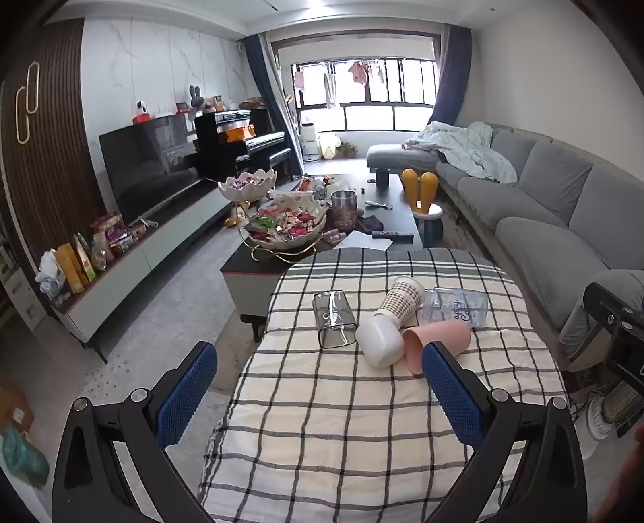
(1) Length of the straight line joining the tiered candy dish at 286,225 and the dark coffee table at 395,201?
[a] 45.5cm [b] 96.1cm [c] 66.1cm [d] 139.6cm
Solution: [c]
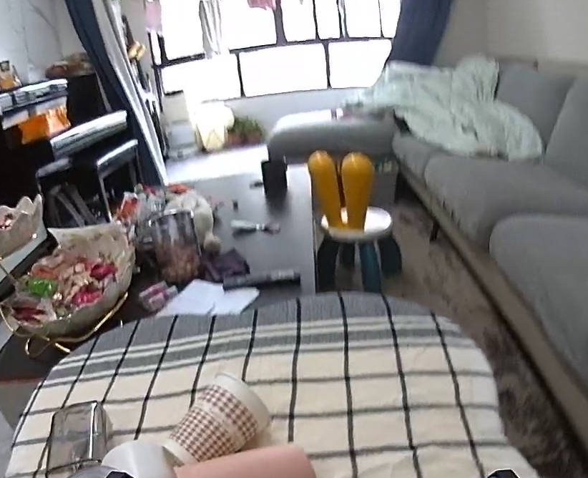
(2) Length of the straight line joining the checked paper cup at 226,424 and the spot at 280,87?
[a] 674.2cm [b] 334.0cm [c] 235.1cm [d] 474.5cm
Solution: [d]
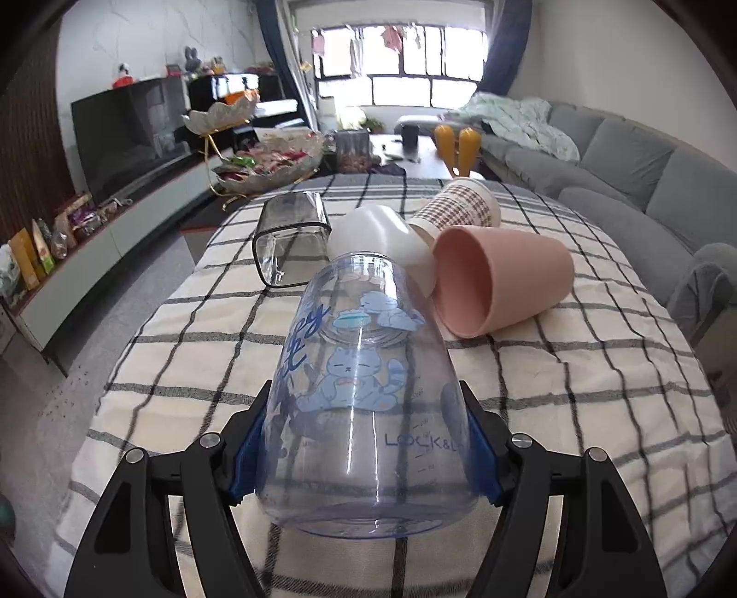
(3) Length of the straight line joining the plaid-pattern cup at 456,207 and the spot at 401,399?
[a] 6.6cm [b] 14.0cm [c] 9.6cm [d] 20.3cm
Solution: [d]
